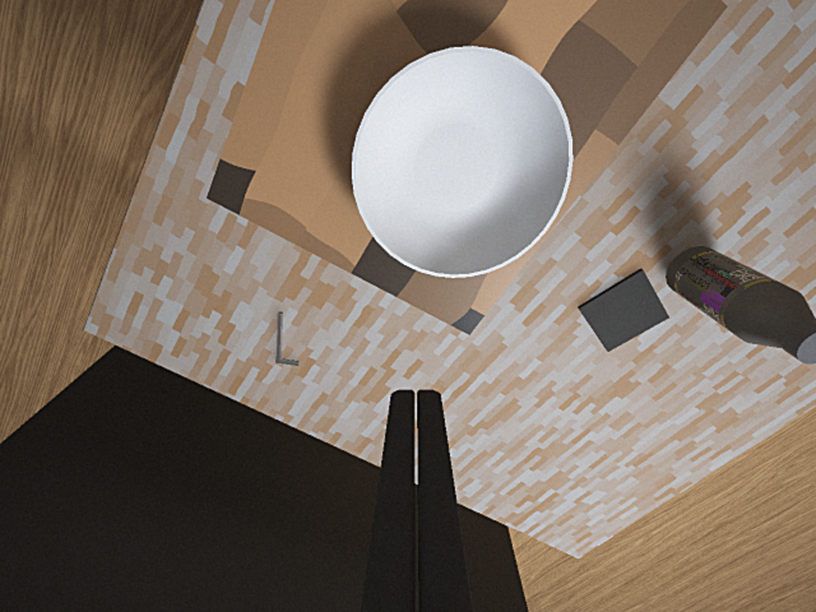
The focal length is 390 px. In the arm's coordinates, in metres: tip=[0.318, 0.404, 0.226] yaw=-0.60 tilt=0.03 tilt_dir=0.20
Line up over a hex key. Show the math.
Hex key: pixel (279, 343)
Spot straight below the gripper: (407, 191)
Gap right in the image: about -0.144 m
Gap up in the image: about -0.165 m
Image right, in the arm's axes = (cos(yaw), sin(yaw)) = (cos(-0.60), sin(-0.60)) = (0.825, -0.565)
Image up, in the arm's axes = (-sin(yaw), cos(yaw)) = (0.565, 0.825)
Move = gap right * image right + gap up * image up = -0.144 * (0.825, -0.565) + (-0.165) * (0.565, 0.825) = (-0.212, -0.055) m
New position = tip + move = (0.318, 0.404) + (-0.212, -0.055) = (0.106, 0.349) m
Distance to move = sqrt((-0.212)^2 + (-0.055)^2) = 0.219 m
Lined up before moving (within 0.02 m)? 0.219 >= 0.02, so no
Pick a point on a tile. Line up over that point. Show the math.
Tile: pixel (624, 310)
Spot straight below the gripper: (407, 191)
Gap right in the image: about 0.232 m
Gap up in the image: about -0.128 m
Image right, in the arm's axes = (cos(yaw), sin(yaw)) = (cos(-0.60), sin(-0.60)) = (0.825, -0.565)
Image up, in the arm's axes = (-sin(yaw), cos(yaw)) = (0.565, 0.825)
Move = gap right * image right + gap up * image up = 0.232 * (0.825, -0.565) + (-0.128) * (0.565, 0.825) = (0.119, -0.237) m
New position = tip + move = (0.318, 0.404) + (0.119, -0.237) = (0.437, 0.167) m
Distance to move = sqrt(0.119^2 + (-0.237)^2) = 0.265 m
Lined up before moving (within 0.02 m)? 0.265 >= 0.02, so no
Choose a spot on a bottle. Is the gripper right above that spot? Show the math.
Bottle: pixel (745, 301)
Spot straight below the gripper: (407, 191)
Gap right in the image: about 0.271 m
Gap up in the image: about -0.072 m
Image right, in the arm's axes = (cos(yaw), sin(yaw)) = (cos(-0.60), sin(-0.60)) = (0.825, -0.565)
Image up, in the arm's axes = (-sin(yaw), cos(yaw)) = (0.565, 0.825)
Move = gap right * image right + gap up * image up = 0.271 * (0.825, -0.565) + (-0.072) * (0.565, 0.825) = (0.183, -0.213) m
New position = tip + move = (0.318, 0.404) + (0.183, -0.213) = (0.501, 0.191) m
Distance to move = sqrt(0.183^2 + (-0.213)^2) = 0.281 m
Lined up (within 0.02 m)? 0.281 >= 0.02, so no
